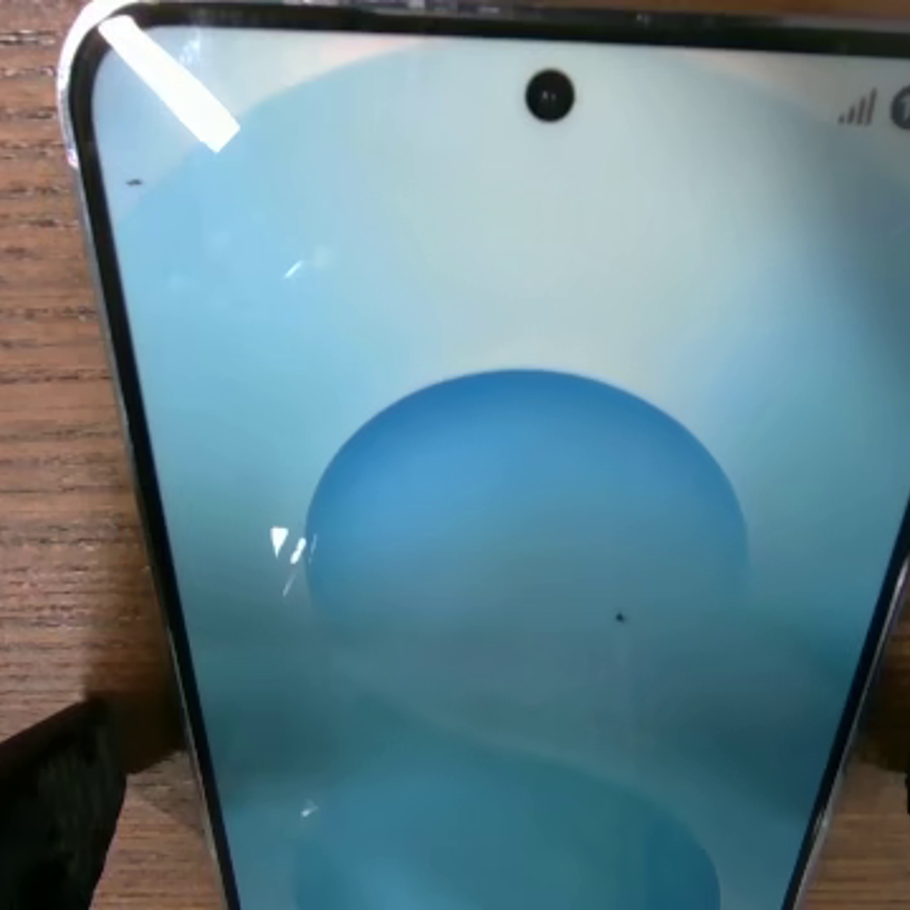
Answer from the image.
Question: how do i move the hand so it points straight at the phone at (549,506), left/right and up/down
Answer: Right: 3 mm, up: 35 mm.

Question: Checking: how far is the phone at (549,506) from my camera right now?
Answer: 76 mm.

